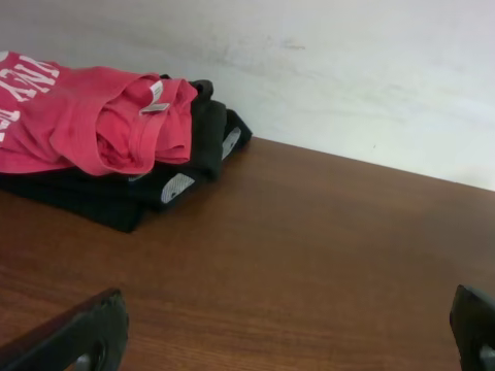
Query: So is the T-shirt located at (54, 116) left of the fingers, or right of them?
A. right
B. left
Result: B
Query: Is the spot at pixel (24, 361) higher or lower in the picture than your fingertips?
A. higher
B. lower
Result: B
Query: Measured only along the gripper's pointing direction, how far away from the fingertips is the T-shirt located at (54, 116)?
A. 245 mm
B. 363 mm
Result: A
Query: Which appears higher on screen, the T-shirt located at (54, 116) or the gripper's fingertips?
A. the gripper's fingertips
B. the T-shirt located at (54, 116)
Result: B
